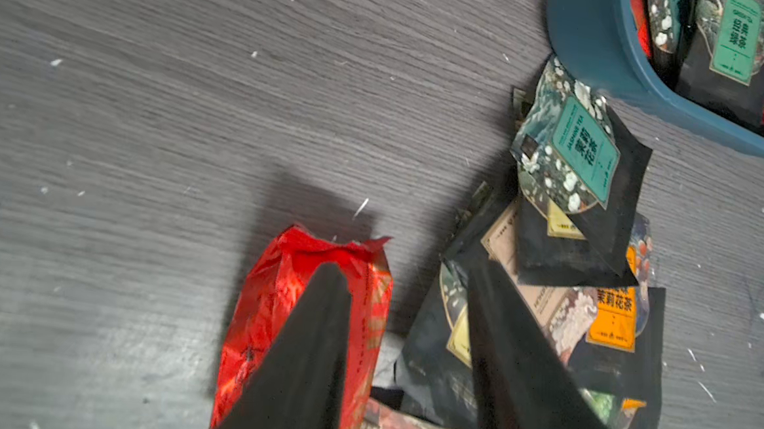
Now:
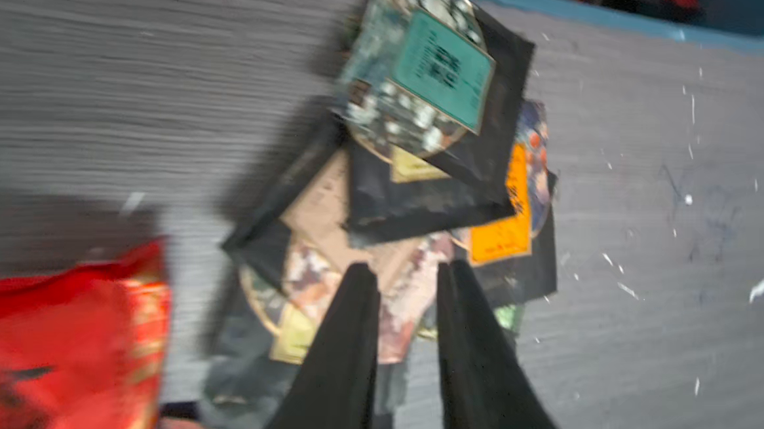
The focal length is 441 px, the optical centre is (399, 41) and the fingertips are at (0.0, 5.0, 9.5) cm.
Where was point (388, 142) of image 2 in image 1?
[545, 196]
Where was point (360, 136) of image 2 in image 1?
[525, 191]
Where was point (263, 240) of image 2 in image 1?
[468, 255]
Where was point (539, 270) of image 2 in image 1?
[642, 369]
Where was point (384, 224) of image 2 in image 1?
[541, 270]
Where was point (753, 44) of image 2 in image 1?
out of view
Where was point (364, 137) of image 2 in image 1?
[528, 193]
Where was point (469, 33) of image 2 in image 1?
[603, 124]
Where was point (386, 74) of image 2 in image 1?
[547, 138]
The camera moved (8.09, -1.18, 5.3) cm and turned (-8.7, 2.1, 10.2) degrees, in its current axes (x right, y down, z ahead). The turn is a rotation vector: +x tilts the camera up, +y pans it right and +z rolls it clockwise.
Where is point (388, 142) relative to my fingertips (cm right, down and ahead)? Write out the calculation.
In image 1: (545, 196)
Lens distortion: small
With the camera's turn undone = (545, 196) rotated by (8.7, -2.1, -10.2) degrees = (541, 98)
Shift in x = 541 − 388 = 153 px
Pixels from centre = 541 − 399 = 142 px
Depth = (focal length × move right − pixels from centre × move ahead) / shift = (441 × 8.09 − 142 × 5.3) / 153 = (3567.69 − 752.6) / 153 = 2815.09 / 153 = 18.4 cm
Right of the camera ≈ -0.4 cm
Down from the camera ≈ 4.0 cm
Offset = (right, down, depth) − fingertips = (-0.4, 4.0, 18.4) − (0.0, 5.0, 9.5) = (-0.4, -1.0, 8.9) cm
If I closed now, would that point be between the fingertips? no
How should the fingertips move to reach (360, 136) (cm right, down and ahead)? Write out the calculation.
In image 1: (525, 191)
Lens distortion: small
With the camera's turn undone = (525, 191) rotated by (8.7, -2.1, -10.2) degrees = (521, 97)
Shift in x = 521 − 360 = 161 px
Pixels from centre = 521 − 399 = 122 px
Depth = (focal length × move right − pixels from centre × move ahead) / shift = (441 × 8.09 − 122 × 5.3) / 161 = (3567.69 − 646.6) / 161 = 2921.09 / 161 = 18.1 cm
Right of the camera ≈ -1.6 cm
Down from the camera ≈ 3.7 cm
Offset = (right, down, depth) − fingertips = (-1.6, 3.7, 18.1) − (0.0, 5.0, 9.5) = (-1.6, -1.3, 8.6) cm
If I closed now, would that point be between the fingertips? no
